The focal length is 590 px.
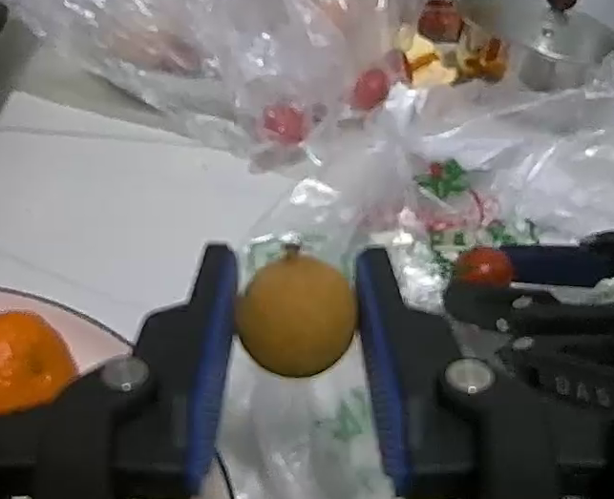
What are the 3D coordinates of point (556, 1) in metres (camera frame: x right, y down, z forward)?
(0.205, -0.191, 0.410)

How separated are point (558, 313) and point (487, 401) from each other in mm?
123

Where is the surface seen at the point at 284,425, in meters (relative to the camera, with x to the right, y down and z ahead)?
(-0.008, 0.063, 0.202)

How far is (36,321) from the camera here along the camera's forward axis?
17.2 centimetres

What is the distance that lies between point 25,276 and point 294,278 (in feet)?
0.582

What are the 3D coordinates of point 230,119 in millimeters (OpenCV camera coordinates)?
(-46, -78, 345)

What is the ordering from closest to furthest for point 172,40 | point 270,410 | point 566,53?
1. point 270,410
2. point 172,40
3. point 566,53

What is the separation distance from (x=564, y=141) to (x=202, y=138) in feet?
0.703

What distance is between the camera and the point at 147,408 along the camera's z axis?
0.080 m

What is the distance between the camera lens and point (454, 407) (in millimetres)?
80

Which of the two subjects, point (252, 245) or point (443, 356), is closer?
point (443, 356)

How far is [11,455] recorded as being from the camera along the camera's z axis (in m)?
0.071

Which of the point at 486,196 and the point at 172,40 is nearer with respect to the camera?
the point at 486,196

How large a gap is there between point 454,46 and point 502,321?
1.165 ft

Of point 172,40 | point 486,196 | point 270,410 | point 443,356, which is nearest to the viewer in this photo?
point 443,356

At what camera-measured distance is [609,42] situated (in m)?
0.438

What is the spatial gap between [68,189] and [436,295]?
7.80 inches

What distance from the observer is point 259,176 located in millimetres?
333

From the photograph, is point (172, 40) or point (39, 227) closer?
point (39, 227)

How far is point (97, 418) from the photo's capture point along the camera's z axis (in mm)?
74

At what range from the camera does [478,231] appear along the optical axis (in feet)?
0.965

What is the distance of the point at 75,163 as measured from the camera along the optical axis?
0.317m

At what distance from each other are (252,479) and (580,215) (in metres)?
0.237
